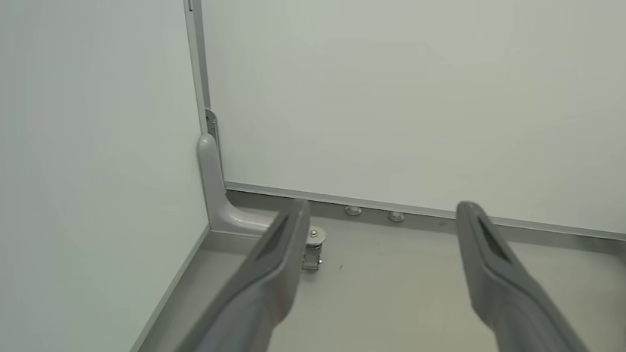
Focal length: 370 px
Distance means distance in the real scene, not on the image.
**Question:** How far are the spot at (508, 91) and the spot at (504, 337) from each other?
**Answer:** Approximately 64.2 cm.

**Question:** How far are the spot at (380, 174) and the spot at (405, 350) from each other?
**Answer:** Approximately 33.1 cm.

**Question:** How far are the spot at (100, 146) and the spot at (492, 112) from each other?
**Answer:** Approximately 58.6 cm.

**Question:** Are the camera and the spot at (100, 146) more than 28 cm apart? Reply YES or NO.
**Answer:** YES.

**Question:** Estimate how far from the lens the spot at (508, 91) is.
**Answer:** Approximately 60.3 cm.

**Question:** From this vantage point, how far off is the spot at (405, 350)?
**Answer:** Approximately 56.8 cm.

